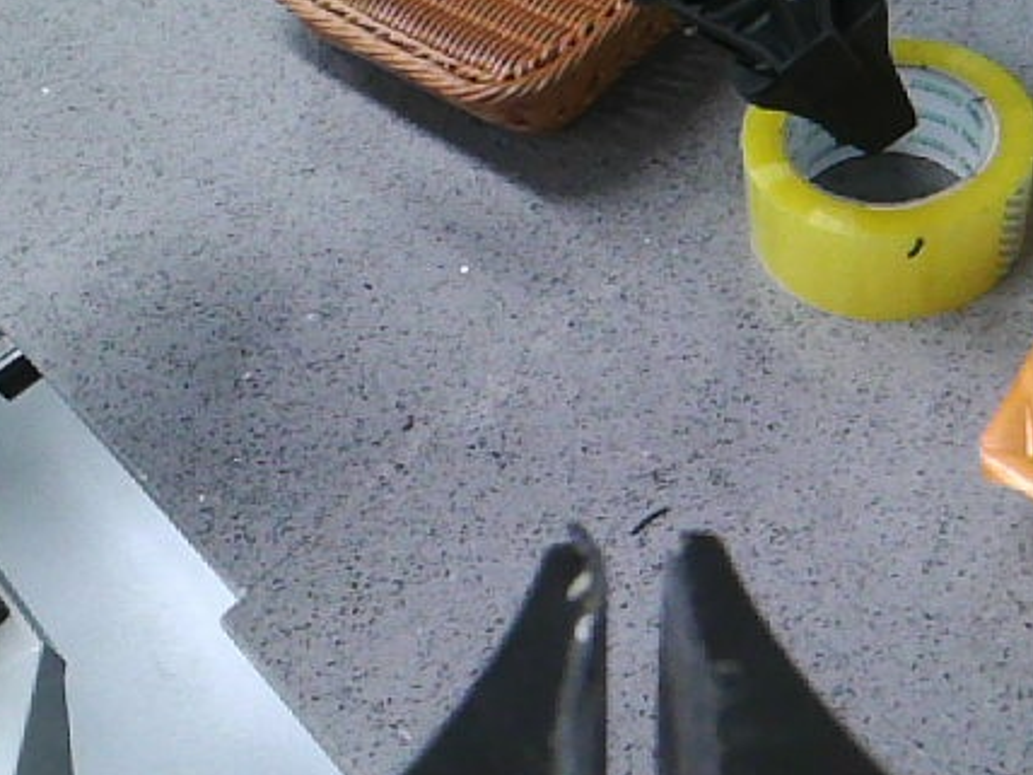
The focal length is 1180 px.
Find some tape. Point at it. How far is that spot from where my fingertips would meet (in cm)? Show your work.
Where the fingertips would meet: at (617, 626), depth ≈ 11.7 cm
Tape: at (915, 252), depth ≈ 43.1 cm
Ahead = object depth - fingertip depth = 43.1 - 11.7 = 31.4 cm
Right of the fingertips ≈ 11.1 cm
Down from the fingertips ≈ -5.1 cm
Straight-line distance = √(ahead² + right² + down²) = √(31.4² + 11.1² + (-5.1)²) = 33.7 cm
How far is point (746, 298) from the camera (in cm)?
47.7
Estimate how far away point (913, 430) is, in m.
0.42
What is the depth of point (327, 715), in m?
0.40
